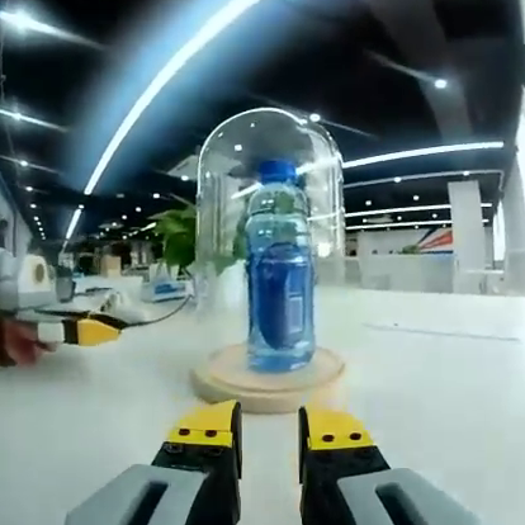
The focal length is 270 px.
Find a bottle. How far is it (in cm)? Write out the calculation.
Location: (277, 230)
Edges: (247, 266), (312, 265)
Span in pixels = √((312 − 247)² + (266 − 265)²) = 65 px
True span ≈ 6.0 cm
Distance = focal length × true span / span in pixels = 270 × 6.0 / 65 = 24.9 cm
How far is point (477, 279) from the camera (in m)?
2.42
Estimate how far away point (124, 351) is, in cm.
33.0
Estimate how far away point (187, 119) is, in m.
2.92
